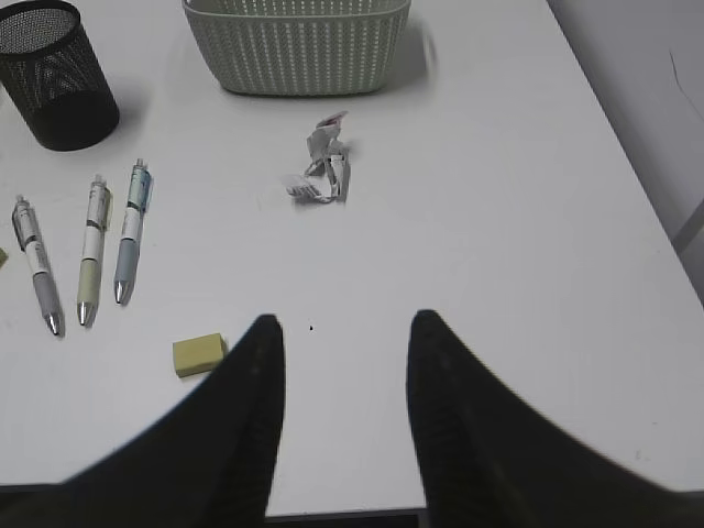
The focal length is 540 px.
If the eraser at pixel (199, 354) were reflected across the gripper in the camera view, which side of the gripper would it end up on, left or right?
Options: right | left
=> right
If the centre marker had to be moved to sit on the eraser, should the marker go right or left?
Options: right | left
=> left
